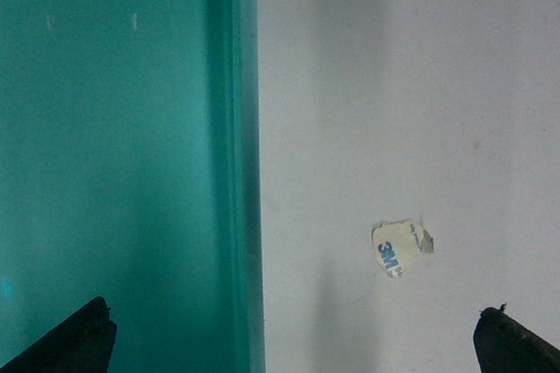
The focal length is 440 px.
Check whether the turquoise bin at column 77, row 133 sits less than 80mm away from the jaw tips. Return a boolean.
false
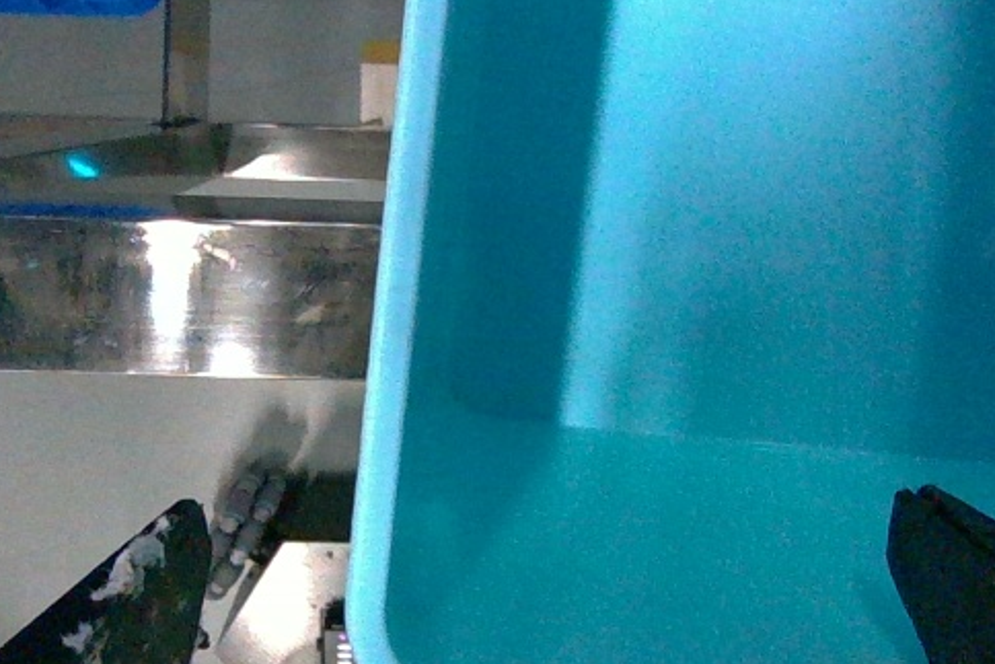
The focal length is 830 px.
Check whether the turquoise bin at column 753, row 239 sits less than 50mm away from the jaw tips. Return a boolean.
false
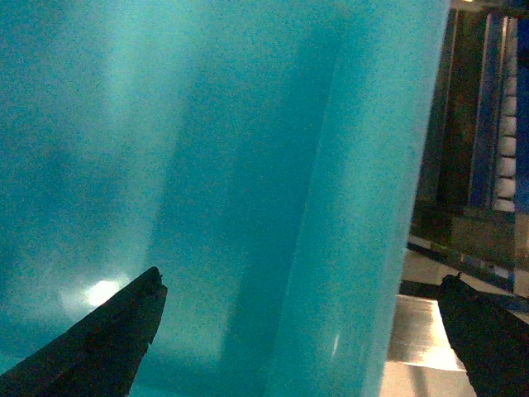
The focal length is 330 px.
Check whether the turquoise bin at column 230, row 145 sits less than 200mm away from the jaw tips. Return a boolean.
true
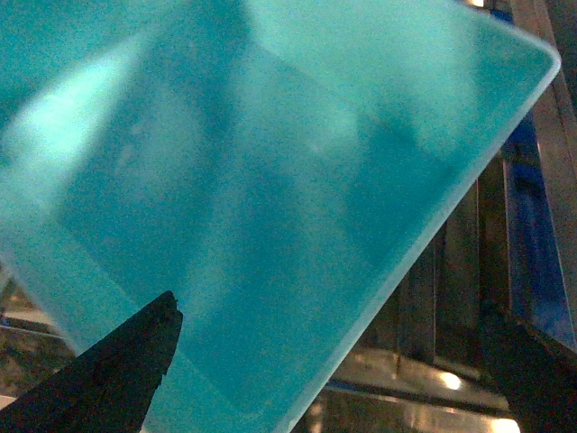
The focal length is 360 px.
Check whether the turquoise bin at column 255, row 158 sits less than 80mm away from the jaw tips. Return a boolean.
false
